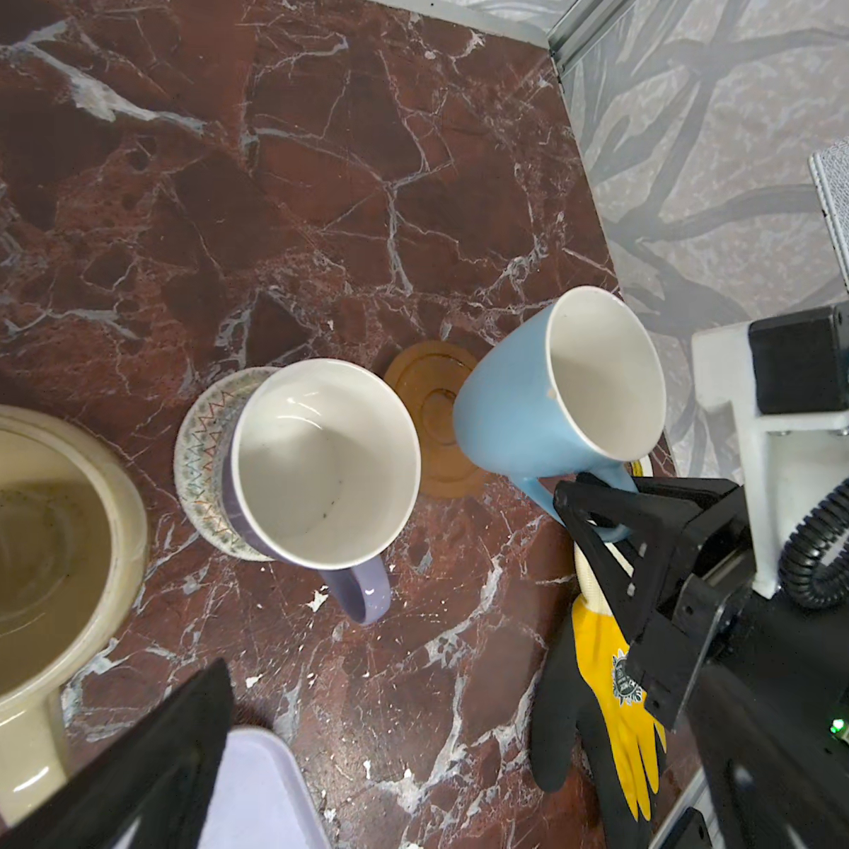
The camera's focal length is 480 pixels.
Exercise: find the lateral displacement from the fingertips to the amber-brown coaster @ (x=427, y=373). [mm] left 20 millimeters
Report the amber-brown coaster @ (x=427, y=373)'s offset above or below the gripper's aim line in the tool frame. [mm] down 38 millimeters
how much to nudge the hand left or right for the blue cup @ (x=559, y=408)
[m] right 0.045 meters
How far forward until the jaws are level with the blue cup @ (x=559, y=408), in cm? 12.6 centimeters
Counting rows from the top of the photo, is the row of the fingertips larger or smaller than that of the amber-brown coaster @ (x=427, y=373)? larger
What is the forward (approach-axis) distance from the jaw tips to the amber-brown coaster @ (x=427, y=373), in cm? 26.6 centimeters
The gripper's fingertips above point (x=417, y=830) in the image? yes
